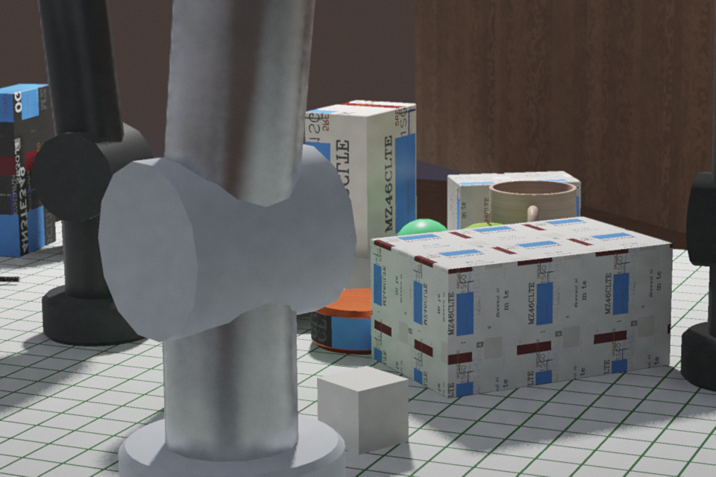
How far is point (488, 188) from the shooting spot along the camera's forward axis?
168.0cm

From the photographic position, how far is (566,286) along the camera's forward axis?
4.111ft

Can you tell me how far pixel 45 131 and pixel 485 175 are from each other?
44.8 centimetres

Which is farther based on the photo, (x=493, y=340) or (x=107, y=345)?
(x=107, y=345)

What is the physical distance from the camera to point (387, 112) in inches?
64.25

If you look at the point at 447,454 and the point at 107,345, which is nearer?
the point at 447,454

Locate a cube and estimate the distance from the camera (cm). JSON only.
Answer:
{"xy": [365, 408], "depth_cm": 110.4}

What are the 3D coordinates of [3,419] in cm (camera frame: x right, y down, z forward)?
(-24.4, 12.5, 118.7)

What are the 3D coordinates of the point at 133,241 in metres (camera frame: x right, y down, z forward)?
(-0.127, 0.001, 0.976)

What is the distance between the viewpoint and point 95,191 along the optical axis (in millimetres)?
1352

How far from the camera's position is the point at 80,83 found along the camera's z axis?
1.354m

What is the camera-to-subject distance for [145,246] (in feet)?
3.171

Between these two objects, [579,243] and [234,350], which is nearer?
[234,350]

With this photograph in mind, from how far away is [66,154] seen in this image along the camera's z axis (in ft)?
4.442

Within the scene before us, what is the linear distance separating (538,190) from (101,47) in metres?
0.488

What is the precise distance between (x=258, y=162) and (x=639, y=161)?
458.4 cm

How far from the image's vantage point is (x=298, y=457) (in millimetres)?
993

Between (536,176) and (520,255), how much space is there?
0.484m
